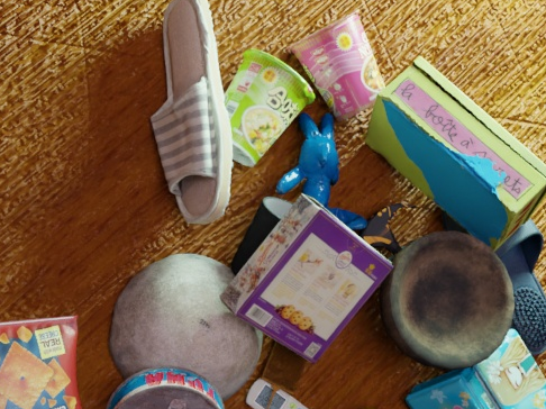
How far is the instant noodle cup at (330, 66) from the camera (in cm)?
124.4
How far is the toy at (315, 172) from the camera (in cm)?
122.8
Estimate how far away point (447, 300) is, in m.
1.18
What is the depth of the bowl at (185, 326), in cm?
114.3
